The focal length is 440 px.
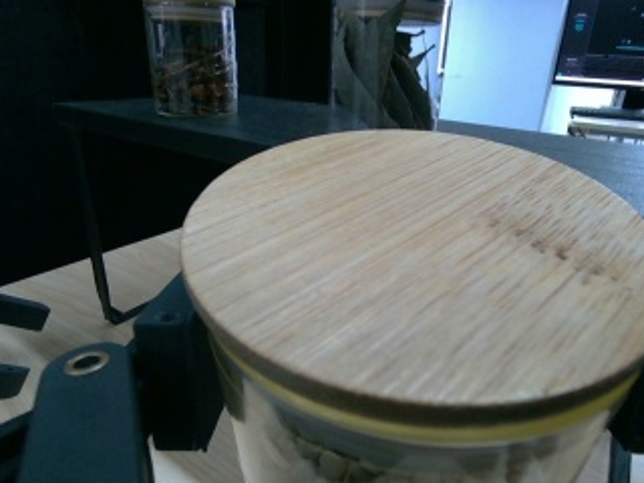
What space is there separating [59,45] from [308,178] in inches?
52.47

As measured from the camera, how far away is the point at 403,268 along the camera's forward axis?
0.069 metres

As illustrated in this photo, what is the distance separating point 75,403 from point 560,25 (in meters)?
1.851

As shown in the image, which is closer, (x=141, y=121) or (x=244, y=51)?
(x=141, y=121)

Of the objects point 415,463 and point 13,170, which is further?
point 13,170

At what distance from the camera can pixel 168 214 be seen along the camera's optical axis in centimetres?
153.7

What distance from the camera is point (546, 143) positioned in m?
0.292

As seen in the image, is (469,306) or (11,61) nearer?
(469,306)

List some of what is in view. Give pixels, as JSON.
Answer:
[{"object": "glass jar", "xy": [429, 333]}]

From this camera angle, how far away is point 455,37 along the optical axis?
5.520 ft

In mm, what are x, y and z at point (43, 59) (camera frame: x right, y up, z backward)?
(-688, 453, -1138)

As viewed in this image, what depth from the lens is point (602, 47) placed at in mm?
1476

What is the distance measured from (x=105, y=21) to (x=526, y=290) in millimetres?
1432

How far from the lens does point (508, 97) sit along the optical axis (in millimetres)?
1647

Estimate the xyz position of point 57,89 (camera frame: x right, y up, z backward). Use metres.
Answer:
(-0.679, 0.393, -1.181)

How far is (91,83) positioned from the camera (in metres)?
1.239

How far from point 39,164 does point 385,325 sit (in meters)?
1.378

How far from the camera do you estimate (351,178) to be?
0.097 meters
